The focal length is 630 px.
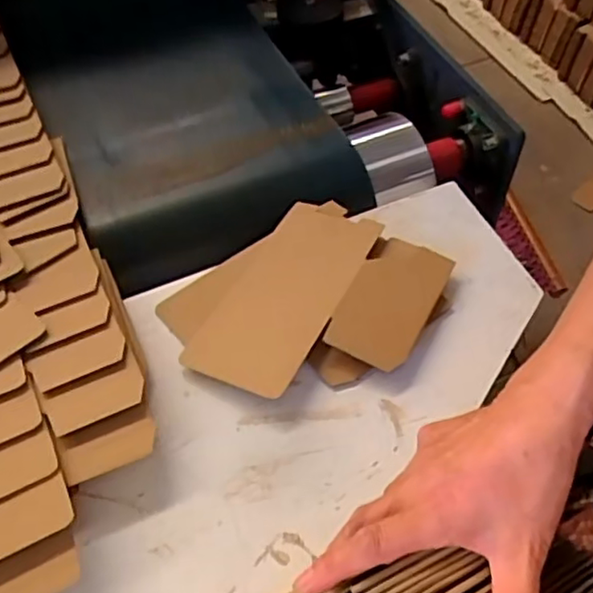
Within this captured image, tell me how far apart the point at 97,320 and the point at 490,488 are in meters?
0.421

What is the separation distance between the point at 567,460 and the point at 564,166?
190.3 centimetres

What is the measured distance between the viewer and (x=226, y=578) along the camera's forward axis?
20.35 inches

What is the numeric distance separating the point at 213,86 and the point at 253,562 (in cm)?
58.3

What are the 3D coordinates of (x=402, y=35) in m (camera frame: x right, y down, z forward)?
(0.189, -0.448, 1.111)

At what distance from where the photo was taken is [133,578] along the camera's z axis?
522mm

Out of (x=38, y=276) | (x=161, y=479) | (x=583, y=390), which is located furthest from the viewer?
(x=38, y=276)

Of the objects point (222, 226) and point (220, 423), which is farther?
point (222, 226)

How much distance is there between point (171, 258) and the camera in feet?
2.548

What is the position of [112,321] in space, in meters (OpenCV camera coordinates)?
(-0.170, 0.026, 0.614)

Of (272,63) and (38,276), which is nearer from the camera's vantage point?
(38,276)

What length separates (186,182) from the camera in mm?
761

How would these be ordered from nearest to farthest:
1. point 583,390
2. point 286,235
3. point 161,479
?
point 583,390 → point 161,479 → point 286,235

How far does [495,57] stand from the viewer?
242.1 cm

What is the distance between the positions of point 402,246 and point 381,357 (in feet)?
0.491

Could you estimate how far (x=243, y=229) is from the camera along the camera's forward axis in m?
0.800

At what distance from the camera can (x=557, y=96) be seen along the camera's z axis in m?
2.235

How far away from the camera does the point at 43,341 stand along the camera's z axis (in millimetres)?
602

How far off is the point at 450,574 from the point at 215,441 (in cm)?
30.4

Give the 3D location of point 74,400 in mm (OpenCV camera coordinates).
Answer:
(-190, 92, 564)

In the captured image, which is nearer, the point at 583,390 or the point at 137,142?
the point at 583,390

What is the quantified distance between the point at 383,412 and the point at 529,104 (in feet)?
6.430

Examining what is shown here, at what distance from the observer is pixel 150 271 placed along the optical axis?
77.2cm
